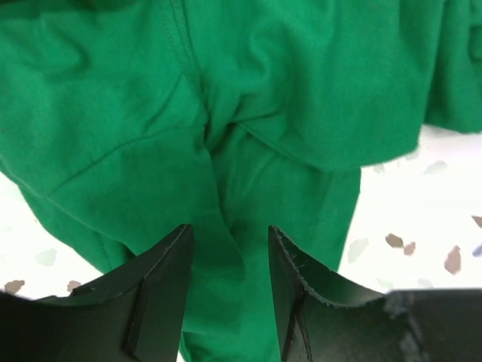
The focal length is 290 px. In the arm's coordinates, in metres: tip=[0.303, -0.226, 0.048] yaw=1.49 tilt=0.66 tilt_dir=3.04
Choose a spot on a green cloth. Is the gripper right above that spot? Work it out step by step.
Green cloth: pixel (231, 118)
Spot straight below the gripper: (229, 226)
Gap right in the picture: about 0.000 m
Gap up in the picture: about 0.056 m
Picture right, in the arm's axes = (cos(yaw), sin(yaw)) = (cos(1.49), sin(1.49)) = (0.081, 0.997)
Picture up, in the arm's axes = (-sin(yaw), cos(yaw)) = (-0.997, 0.081)
Move = gap right * picture right + gap up * picture up = 0.000 * (0.081, 0.997) + 0.056 * (-0.997, 0.081) = (-0.056, 0.005) m
New position = tip + move = (0.303, -0.226) + (-0.056, 0.005) = (0.247, -0.221) m
Distance to move = sqrt((-0.056)^2 + 0.005^2) = 0.056 m
Lined up (within 0.02 m)? 0.056 >= 0.02, so no
